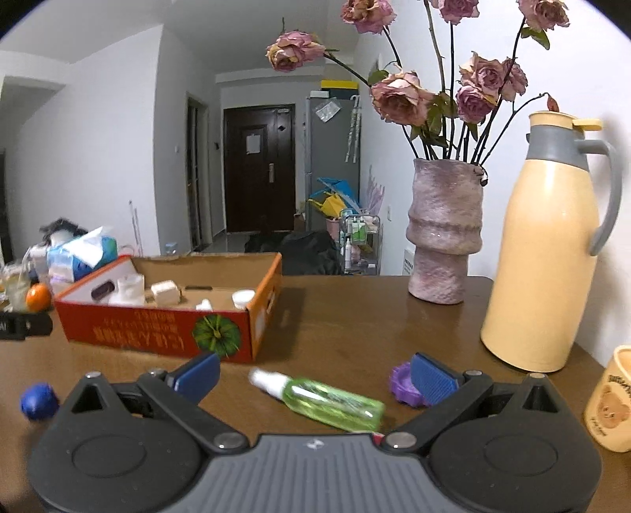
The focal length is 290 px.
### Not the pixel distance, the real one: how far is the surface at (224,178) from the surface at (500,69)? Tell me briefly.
~184.3 inches

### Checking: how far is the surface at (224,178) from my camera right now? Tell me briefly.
About 171.2 inches from the camera.

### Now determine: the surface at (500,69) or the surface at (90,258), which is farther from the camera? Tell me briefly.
It would be the surface at (90,258).

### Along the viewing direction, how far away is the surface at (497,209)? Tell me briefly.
It's roughly 25.5 inches from the lens.

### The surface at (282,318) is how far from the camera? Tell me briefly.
Roughly 16.8 inches from the viewpoint.

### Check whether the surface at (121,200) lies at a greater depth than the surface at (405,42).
yes

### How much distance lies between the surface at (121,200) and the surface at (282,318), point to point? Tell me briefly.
Around 109.6 inches.

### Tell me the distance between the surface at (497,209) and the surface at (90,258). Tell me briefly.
Straight line: 36.6 inches.

